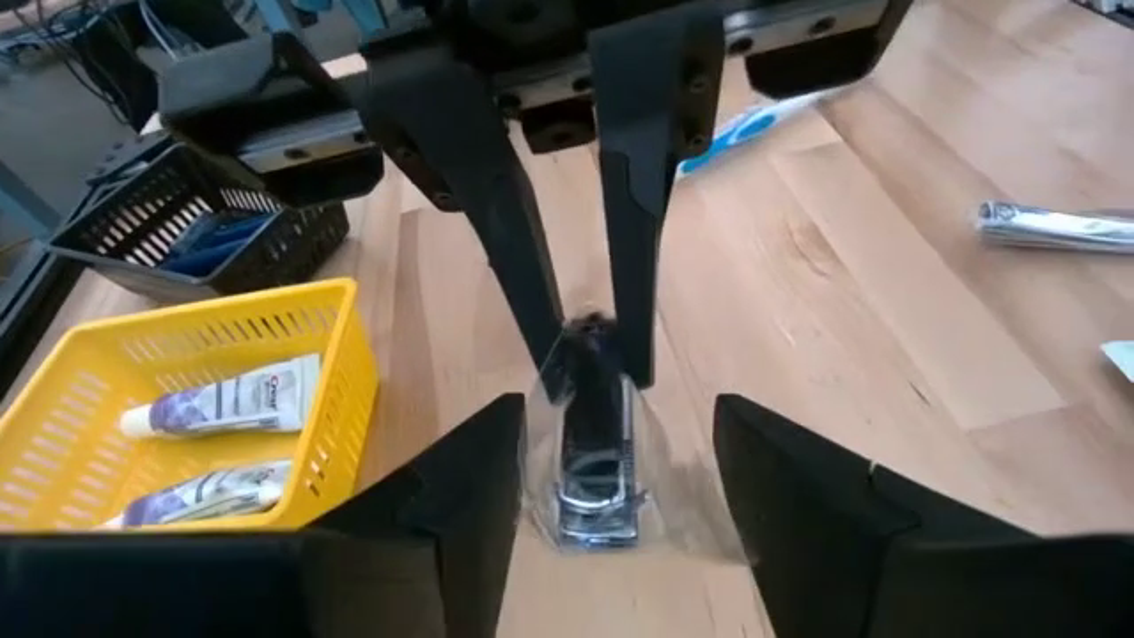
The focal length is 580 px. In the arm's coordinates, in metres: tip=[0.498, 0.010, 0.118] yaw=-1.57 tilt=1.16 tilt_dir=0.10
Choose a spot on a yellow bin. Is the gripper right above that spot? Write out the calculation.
Yellow bin: at (77, 470)
Going straight down, the gripper lands at: (637, 470)
Offset right in the image ≈ -0.260 m
Offset up in the image ≈ 0.071 m
Image right, in the arm's axes = (cos(yaw), sin(yaw)) = (cos(-1.57), sin(-1.57)) = (0.001, -1.000)
Image up, in the arm's axes = (-sin(yaw), cos(yaw)) = (1.000, 0.001)
Move = offset right * image right + offset up * image up = -0.260 * (0.001, -1.000) + 0.071 * (1.000, 0.001) = (0.071, 0.260) m
Goal = tip + move = (0.498, 0.010) + (0.071, 0.260) = (0.569, 0.270) m
Length of the move = sqrt(0.071^2 + 0.260^2) = 0.270 m
Lined up (within 0.02 m)? 0.270 >= 0.02, so no
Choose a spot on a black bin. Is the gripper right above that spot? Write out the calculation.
Black bin: at (119, 236)
Going straight down, the gripper lands at: (637, 470)
Offset right in the image ≈ -0.327 m
Offset up in the image ≈ 0.238 m
Image right, in the arm's axes = (cos(yaw), sin(yaw)) = (cos(-1.57), sin(-1.57)) = (0.001, -1.000)
Image up, in the arm's axes = (-sin(yaw), cos(yaw)) = (1.000, 0.001)
Move = offset right * image right + offset up * image up = -0.327 * (0.001, -1.000) + 0.238 * (1.000, 0.001) = (0.238, 0.327) m
Goal = tip + move = (0.498, 0.010) + (0.238, 0.327) = (0.736, 0.337) m
Length of the move = sqrt(0.238^2 + 0.327^2) = 0.404 m
Lined up (within 0.02 m)? 0.404 >= 0.02, so no
